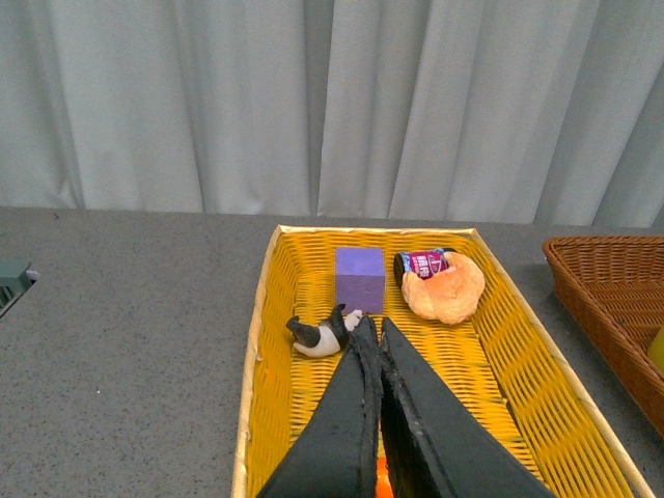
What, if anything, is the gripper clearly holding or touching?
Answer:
The gripper doesn't clearly appear to be holding anything.
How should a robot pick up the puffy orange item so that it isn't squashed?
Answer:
Grip it gently
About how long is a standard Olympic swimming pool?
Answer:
50 metres
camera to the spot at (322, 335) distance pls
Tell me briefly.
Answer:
42.9 cm, roughly.
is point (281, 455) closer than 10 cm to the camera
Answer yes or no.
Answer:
No
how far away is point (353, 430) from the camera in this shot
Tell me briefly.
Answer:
Close to 6.5 cm.
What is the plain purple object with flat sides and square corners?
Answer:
A purple block
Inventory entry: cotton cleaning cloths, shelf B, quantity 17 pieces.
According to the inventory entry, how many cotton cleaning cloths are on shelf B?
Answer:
17 pieces
